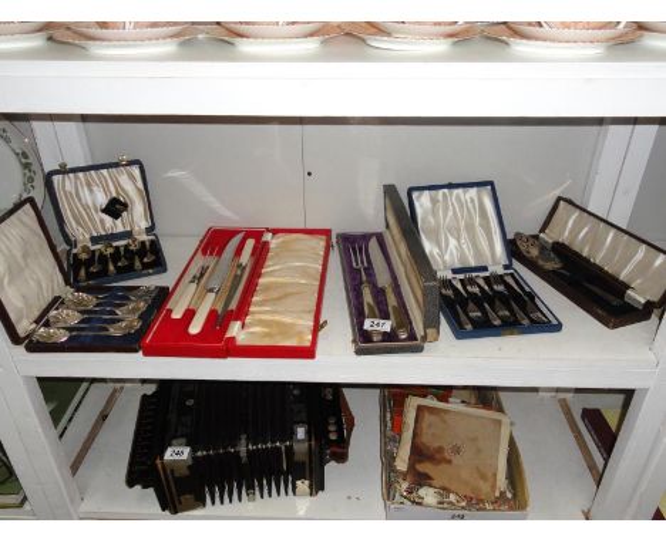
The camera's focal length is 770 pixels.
The width of the cardboard box at pixel x=437, y=512 is 24 cm.
The width of the purple velvet case at pixel x=377, y=294 is 9 cm.
The picture puts the set of spoons at pixel x=96, y=310 at a depth of 122 cm.
The actual length of the decorative plate at pixel x=554, y=44 is close to 19 cm.
Lengthwise, the set of spoons at pixel x=96, y=310 comes in at around 20 cm.
Of the decorative plate at pixel x=554, y=44 and the purple velvet case at pixel x=377, y=294, the more remote from the camera is the purple velvet case.
